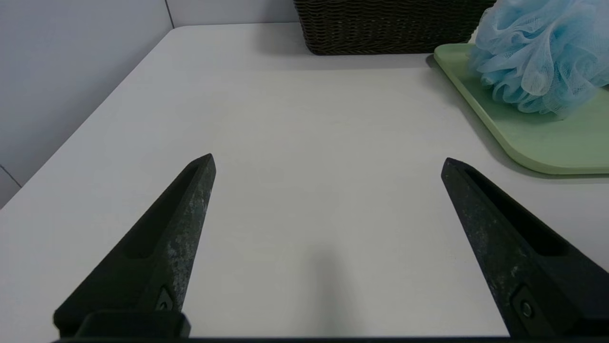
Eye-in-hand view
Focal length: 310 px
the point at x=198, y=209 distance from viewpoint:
0.105 m.
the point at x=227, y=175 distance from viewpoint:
0.265 m.
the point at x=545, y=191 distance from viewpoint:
0.238 m.
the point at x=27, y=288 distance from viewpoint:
0.193 m.
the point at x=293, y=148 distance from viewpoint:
0.289 m.
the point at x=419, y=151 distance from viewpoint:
0.279 m.
